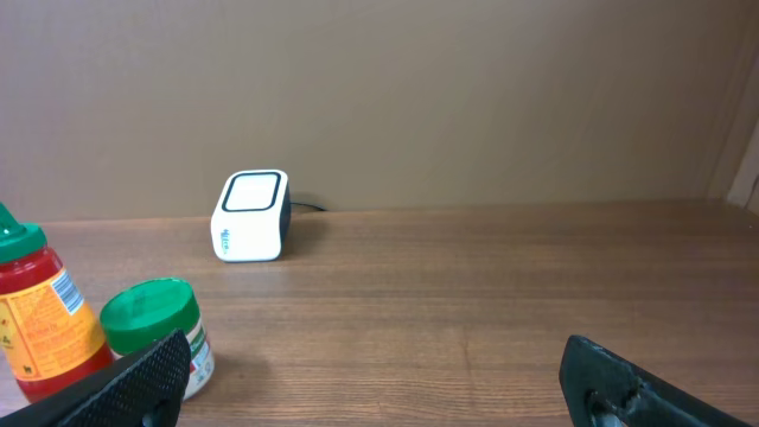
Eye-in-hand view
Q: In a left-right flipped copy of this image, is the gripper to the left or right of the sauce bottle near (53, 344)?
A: left
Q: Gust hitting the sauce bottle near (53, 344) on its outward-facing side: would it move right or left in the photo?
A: right
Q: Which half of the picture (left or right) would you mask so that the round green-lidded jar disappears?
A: left
